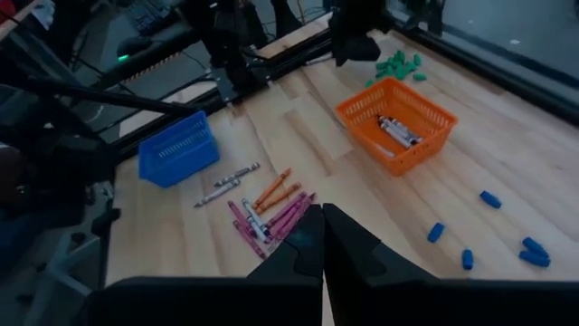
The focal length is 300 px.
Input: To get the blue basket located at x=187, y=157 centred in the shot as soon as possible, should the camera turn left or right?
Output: left
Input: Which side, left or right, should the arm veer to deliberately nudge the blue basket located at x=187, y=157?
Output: left
